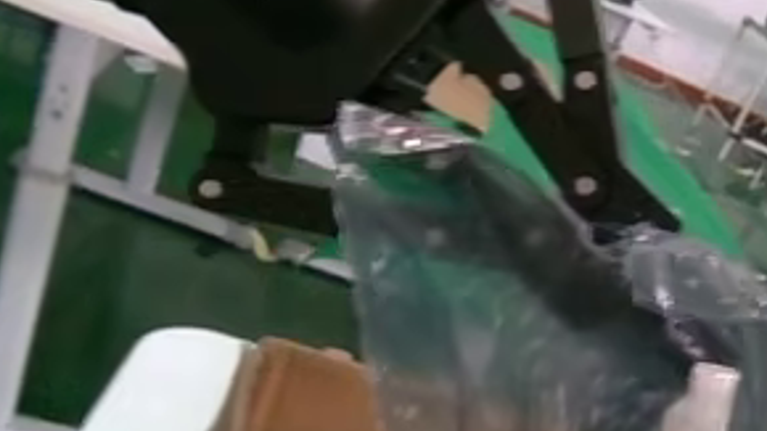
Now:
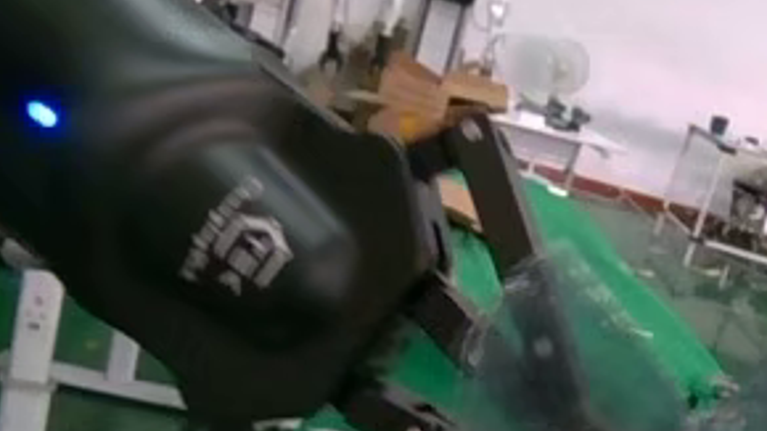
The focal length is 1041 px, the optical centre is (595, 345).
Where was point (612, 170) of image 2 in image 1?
[659, 53]
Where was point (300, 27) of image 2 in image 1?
out of view
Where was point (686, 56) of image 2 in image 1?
out of view
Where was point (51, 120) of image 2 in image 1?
out of view
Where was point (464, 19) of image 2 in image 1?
out of view
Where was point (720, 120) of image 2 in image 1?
out of view
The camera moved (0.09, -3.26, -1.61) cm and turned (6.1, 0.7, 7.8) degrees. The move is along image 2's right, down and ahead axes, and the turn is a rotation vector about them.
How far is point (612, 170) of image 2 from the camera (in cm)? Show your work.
In image 1: (659, 53)
Lens distortion: small
With the camera's turn undone = (659, 53) rotated by (-6.1, -0.7, -7.8) degrees = (613, 164)
Disparity in y = 164 - 170 = -6 px, too small to triangulate
Estimated depth: about 691.7 cm
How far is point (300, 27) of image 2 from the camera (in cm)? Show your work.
In image 1: out of view, so can't triangulate
Estimated depth: about 584.9 cm
